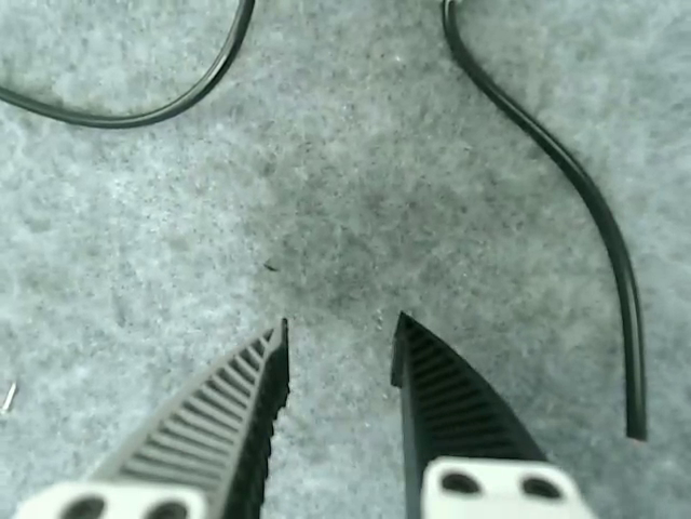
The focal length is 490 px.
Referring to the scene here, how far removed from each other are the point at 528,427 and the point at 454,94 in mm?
96

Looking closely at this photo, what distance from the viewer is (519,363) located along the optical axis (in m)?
0.14

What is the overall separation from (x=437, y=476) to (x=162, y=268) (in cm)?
9.8

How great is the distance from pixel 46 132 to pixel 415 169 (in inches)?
4.05

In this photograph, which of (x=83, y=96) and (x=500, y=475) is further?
(x=83, y=96)

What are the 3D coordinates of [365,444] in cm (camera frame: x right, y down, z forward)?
(0.6, 5.4, 14.2)

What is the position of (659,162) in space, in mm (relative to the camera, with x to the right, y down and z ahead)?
(84, -26, 131)

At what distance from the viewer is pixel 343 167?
0.13 meters

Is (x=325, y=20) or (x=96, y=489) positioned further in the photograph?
(x=325, y=20)

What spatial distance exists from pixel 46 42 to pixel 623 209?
0.538 ft

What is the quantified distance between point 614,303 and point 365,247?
0.07m

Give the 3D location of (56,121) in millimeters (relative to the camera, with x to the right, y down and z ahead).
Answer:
(-80, -38, 136)

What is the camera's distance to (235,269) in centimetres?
13.9

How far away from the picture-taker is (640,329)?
0.446ft

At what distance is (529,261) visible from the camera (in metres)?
0.14

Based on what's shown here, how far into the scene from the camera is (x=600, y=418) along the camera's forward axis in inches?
5.47

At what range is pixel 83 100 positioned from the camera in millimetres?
135

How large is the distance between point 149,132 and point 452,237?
0.09 meters

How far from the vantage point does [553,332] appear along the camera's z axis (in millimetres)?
137

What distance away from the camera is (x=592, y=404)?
13.9cm
